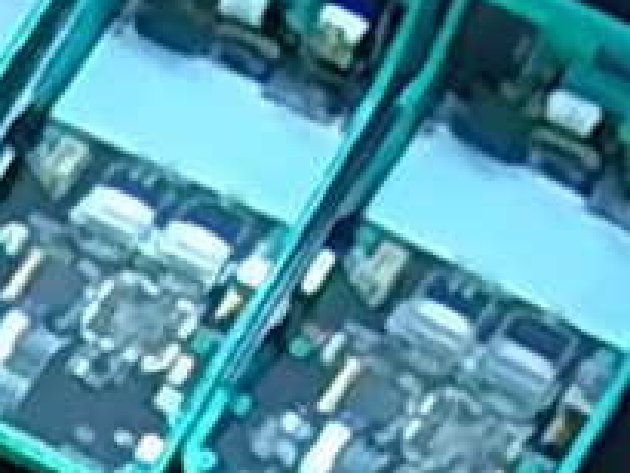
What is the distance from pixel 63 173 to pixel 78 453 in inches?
2.78

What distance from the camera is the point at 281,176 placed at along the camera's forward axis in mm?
514

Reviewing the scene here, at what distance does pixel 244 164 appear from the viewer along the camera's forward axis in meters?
0.516

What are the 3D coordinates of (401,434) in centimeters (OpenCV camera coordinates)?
(1.9, 4.3, 47.6)

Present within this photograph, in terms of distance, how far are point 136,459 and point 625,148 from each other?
136mm

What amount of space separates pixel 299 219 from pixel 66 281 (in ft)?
0.184

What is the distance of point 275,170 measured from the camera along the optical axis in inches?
20.30

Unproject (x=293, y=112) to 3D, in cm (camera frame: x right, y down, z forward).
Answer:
(-0.5, -3.0, 52.6)

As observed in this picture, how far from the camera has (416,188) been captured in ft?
1.669

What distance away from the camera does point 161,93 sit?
1.712 ft

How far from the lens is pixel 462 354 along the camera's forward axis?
48.6cm

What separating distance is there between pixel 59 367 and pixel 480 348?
94 mm

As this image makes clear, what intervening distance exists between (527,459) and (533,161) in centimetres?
8.1

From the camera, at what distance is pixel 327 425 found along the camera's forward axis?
1.558 feet

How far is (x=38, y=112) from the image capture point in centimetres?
51.0

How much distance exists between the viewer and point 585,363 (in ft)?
1.606

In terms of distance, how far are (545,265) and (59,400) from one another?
0.116 metres

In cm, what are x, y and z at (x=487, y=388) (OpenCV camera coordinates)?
(3.8, 3.3, 48.2)
